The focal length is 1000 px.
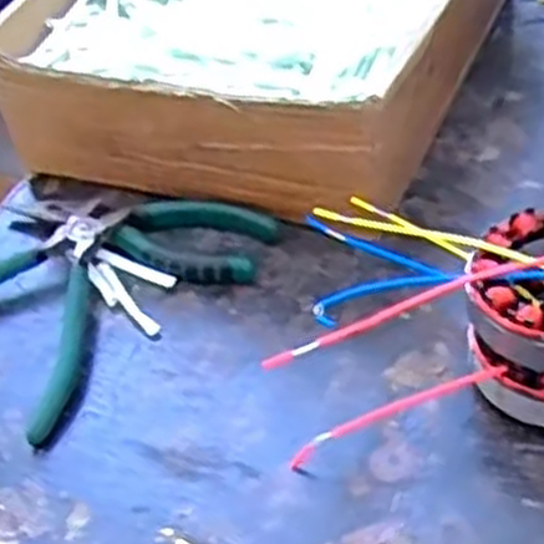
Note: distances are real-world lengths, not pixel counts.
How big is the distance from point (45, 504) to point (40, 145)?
0.247m

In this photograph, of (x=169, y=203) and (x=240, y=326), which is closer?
(x=240, y=326)

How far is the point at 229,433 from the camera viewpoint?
0.459 m

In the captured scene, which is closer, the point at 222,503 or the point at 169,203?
the point at 222,503

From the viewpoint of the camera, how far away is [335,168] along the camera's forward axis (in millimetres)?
521

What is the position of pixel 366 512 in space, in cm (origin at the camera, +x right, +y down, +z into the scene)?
(4.0, 10.2, 41.8)

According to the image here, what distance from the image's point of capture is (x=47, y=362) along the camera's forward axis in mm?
496

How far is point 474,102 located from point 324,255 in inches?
6.62

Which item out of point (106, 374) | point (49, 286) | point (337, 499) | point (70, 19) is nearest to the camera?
point (337, 499)

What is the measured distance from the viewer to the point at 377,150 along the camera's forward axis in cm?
50.9

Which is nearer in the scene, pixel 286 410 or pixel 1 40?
pixel 286 410

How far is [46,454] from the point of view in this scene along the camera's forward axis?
0.466 metres

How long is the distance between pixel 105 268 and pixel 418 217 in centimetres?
17.5

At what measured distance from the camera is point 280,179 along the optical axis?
21.41 inches

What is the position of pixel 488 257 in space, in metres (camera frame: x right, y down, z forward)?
(0.096, -0.007, 0.434)

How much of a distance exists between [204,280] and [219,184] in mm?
69

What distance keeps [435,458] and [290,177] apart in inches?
7.07

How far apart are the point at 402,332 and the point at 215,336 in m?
0.093

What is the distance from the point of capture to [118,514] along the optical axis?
0.435 metres

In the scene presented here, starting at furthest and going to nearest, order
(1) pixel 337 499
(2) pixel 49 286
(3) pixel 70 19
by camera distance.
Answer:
(3) pixel 70 19
(2) pixel 49 286
(1) pixel 337 499

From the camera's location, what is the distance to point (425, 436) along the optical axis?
0.443m

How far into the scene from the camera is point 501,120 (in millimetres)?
609

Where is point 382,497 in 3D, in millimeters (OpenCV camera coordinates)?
(47, 96, 421)
